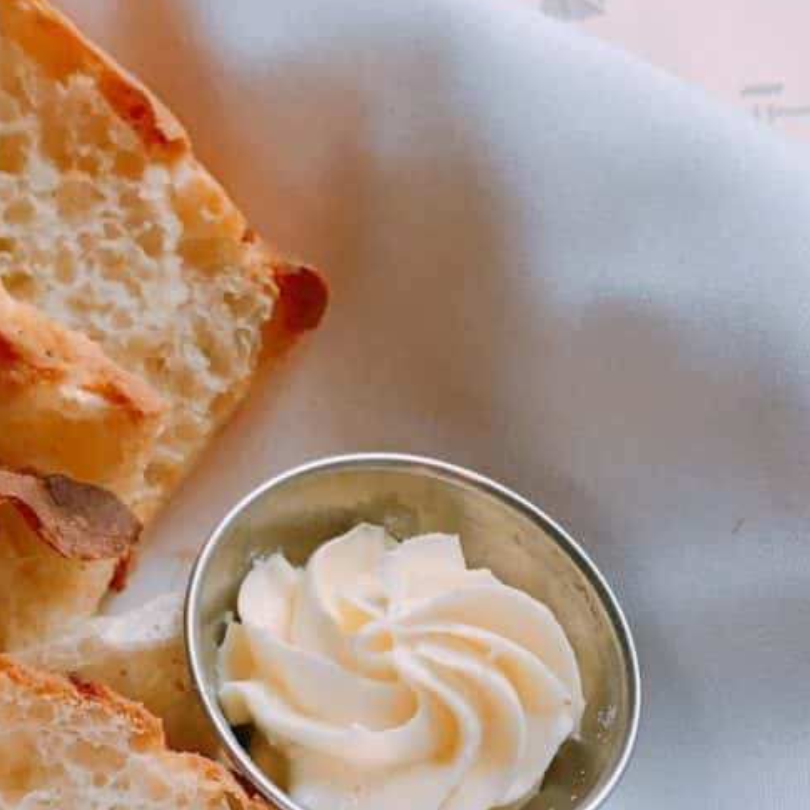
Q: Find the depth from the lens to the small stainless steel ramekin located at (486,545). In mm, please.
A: 354 mm.
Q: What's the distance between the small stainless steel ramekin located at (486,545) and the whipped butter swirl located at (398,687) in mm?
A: 35 mm.
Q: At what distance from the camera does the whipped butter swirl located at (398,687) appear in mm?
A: 327 mm.
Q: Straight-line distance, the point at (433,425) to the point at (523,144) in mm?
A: 42 mm.
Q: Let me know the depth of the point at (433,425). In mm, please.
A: 366 mm.
